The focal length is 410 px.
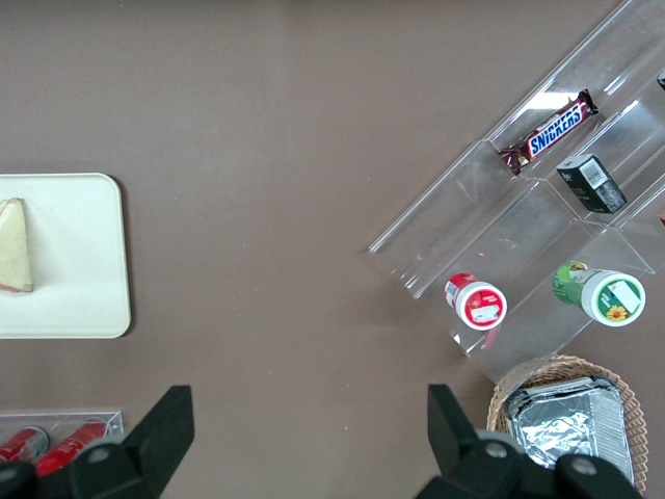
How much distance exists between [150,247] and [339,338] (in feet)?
1.029

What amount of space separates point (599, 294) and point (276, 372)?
44.6 cm

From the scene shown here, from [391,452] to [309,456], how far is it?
13.0cm

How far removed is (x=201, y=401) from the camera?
0.668m

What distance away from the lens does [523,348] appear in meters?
0.587

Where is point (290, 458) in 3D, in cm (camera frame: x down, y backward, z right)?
(33.8, -65.8, -7.7)

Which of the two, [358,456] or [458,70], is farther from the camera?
[358,456]

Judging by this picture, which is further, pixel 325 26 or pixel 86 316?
pixel 86 316

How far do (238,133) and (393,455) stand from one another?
21.46 inches

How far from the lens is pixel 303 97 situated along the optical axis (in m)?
0.580

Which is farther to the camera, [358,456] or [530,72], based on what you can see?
[358,456]

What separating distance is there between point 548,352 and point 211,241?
0.505 meters

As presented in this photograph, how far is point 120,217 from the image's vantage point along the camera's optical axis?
0.611 metres

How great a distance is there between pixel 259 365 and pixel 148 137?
0.375m

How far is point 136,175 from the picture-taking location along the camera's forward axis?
60.4cm

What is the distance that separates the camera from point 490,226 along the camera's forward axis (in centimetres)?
59.0

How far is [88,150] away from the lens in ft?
1.979

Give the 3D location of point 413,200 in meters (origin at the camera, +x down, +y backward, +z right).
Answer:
(-0.067, -0.595, 0.107)

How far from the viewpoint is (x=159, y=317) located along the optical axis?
0.632 meters

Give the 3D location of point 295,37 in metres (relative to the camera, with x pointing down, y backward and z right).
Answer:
(-0.287, -0.570, -0.060)

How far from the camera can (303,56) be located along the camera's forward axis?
57.3cm
